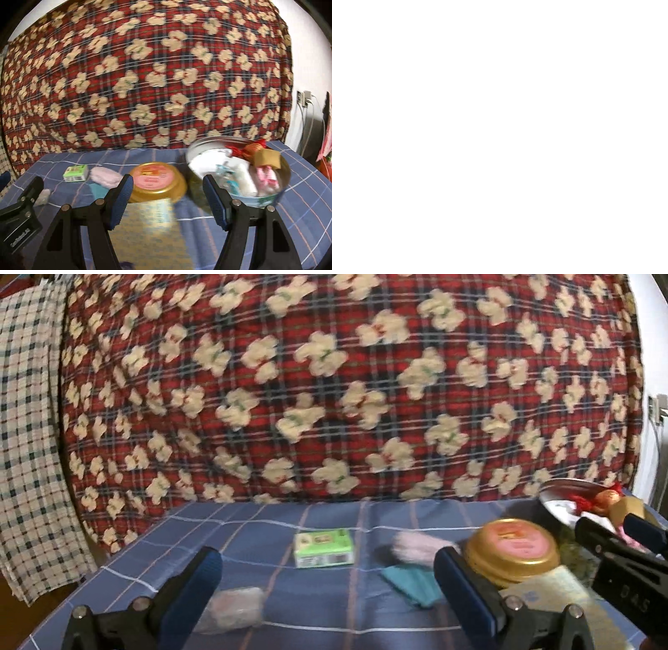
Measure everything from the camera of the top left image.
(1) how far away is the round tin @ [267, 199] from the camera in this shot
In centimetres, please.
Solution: Estimated at 13.6cm.
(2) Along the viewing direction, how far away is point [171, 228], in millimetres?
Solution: That's 125mm.
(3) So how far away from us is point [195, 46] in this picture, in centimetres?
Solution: Approximately 30.9cm.
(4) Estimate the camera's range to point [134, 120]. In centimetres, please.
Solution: About 39.1cm from the camera.
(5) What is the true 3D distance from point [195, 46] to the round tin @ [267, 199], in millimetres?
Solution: ~433mm
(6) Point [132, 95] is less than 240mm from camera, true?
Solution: No.
